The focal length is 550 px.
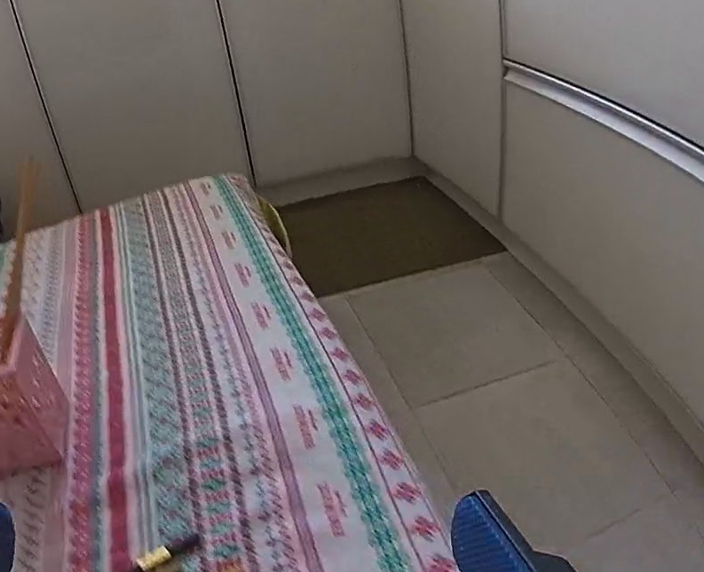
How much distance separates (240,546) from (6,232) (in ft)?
3.56

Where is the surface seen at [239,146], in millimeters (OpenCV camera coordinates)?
(-244, -317, 1193)

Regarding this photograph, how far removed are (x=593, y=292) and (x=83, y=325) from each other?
74.7cm

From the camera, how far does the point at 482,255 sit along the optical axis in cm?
113.2

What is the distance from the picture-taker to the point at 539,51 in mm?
779

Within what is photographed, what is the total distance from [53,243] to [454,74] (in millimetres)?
817

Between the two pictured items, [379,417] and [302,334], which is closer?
[379,417]

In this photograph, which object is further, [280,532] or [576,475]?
[576,475]

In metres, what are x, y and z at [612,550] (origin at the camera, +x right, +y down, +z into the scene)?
(0.352, 0.316, 0.588)

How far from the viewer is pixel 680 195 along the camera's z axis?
1.975 feet

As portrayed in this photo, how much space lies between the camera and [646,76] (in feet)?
1.94

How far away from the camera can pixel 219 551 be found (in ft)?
0.97

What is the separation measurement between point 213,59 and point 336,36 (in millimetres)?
273

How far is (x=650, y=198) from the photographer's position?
65.9cm

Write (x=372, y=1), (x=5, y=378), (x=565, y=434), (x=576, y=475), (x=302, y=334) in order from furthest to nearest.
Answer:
(x=372, y=1) > (x=565, y=434) > (x=576, y=475) > (x=302, y=334) > (x=5, y=378)

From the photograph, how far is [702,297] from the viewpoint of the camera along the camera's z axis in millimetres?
602

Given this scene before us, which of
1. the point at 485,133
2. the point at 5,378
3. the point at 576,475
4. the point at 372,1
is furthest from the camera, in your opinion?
the point at 372,1

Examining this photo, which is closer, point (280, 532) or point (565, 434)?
point (280, 532)

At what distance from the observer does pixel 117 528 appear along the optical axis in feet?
1.01

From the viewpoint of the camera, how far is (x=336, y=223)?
1.25 meters

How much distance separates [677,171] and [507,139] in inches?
15.75

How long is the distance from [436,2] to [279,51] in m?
0.35

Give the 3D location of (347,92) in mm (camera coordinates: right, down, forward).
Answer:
(4, -445, 1215)
